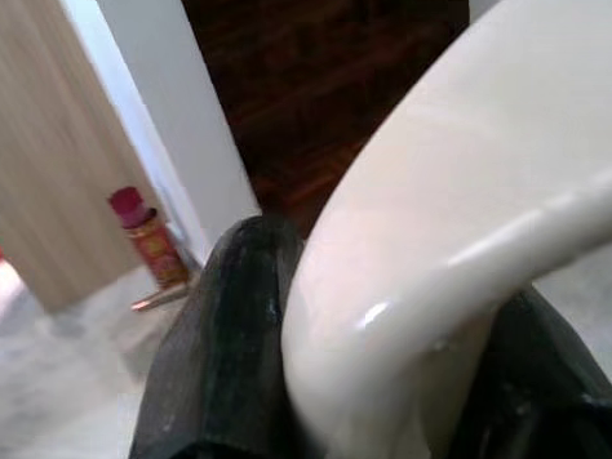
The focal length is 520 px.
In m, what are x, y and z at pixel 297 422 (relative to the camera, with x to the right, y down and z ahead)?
(-0.001, 0.025, 0.066)

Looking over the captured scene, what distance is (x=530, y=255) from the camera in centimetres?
6.8

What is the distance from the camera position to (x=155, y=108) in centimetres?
101.5

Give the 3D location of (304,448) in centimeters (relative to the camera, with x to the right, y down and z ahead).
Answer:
(0.0, 2.8, 6.7)

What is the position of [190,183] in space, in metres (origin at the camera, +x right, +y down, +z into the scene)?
(-0.245, -0.096, 1.106)

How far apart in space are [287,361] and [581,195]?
0.040 meters

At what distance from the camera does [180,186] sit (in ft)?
3.673

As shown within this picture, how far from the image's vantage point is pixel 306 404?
64 millimetres

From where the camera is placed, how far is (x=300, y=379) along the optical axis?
6.4cm

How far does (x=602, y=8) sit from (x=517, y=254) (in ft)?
0.116

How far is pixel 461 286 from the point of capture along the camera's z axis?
72mm

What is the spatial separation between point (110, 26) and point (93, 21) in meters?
0.085

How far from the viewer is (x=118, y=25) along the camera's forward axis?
941 millimetres

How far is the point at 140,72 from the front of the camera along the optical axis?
98.2cm

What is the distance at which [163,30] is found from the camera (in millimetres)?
977
